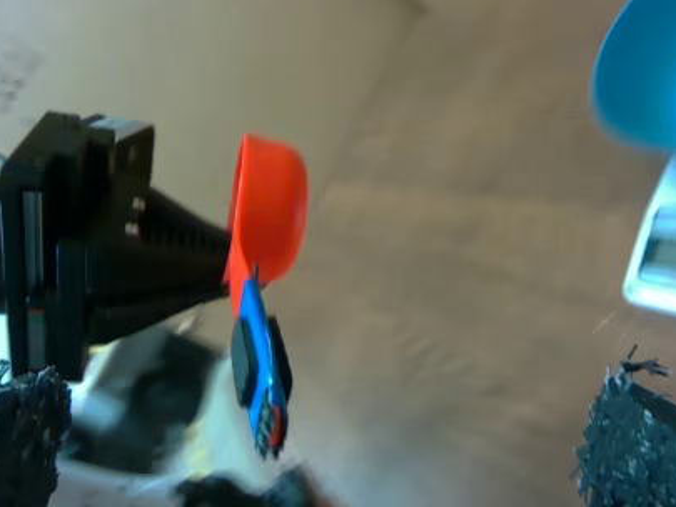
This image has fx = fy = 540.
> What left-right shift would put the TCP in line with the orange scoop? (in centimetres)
left by 2.8
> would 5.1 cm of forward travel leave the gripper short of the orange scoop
yes
